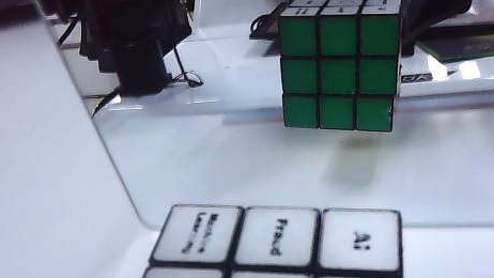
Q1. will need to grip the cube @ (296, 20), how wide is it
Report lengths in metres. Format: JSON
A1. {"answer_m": 0.017}

